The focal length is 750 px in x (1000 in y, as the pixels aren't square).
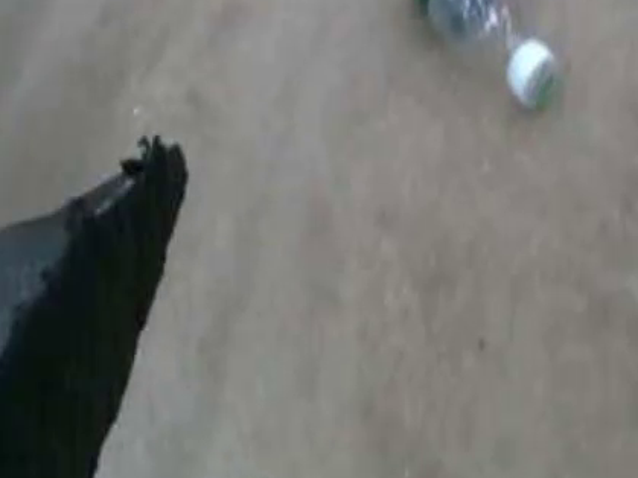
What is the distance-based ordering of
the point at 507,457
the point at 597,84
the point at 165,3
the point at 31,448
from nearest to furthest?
the point at 31,448, the point at 507,457, the point at 597,84, the point at 165,3

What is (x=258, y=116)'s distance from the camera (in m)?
0.600

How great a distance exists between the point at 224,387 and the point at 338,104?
18.5cm

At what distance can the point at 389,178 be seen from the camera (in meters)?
0.521

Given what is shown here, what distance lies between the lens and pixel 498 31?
51.1 centimetres

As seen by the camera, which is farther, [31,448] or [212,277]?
[212,277]

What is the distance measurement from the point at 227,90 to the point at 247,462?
0.257m

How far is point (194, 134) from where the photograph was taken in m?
0.619

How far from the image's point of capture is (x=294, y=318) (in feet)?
1.632

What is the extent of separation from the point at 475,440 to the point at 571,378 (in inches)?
2.37

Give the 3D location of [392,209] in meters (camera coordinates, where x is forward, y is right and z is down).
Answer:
(0.509, 0.051, -0.015)

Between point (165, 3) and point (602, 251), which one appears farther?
point (165, 3)

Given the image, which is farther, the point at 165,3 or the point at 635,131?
the point at 165,3

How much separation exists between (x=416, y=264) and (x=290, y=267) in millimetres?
91

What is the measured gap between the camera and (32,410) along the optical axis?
0.088 meters

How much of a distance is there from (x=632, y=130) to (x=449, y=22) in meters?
0.142

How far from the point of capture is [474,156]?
50.3cm

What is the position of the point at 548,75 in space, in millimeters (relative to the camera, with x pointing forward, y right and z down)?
(482, 155, -83)

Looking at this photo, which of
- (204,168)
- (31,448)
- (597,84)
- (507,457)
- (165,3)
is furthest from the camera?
(165,3)

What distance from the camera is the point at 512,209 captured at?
472 millimetres

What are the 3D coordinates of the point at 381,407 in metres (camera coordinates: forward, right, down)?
(0.445, 0.038, 0.075)

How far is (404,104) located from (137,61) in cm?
27.0

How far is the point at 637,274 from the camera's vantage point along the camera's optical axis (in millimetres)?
419
